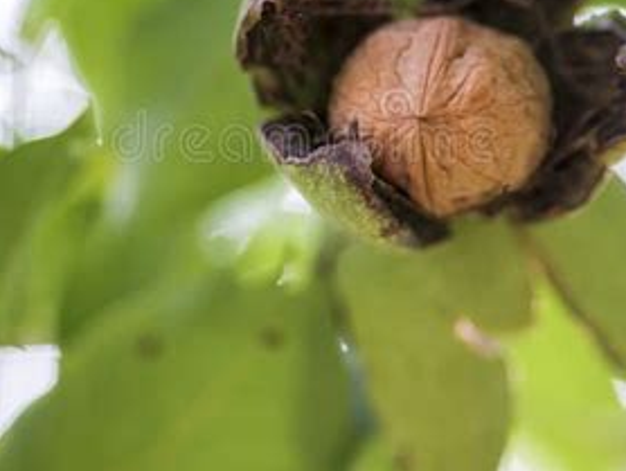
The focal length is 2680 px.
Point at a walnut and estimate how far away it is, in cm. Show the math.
Position in the image: (446, 111)
Endpoints: (341, 70), (546, 147)
Size in pixels = √((546 - 341)² + (147 - 70)²) = 219 px
Real size ≈ 3.4 cm
Distance from the camera = focal length × real size / size in pixels = 2680 × 3.4 / 219 = 41.6 cm
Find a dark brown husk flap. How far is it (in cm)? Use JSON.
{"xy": [595, 107], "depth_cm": 42.7}
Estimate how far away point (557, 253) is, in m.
0.456
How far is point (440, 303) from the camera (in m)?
0.455
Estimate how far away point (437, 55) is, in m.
0.422
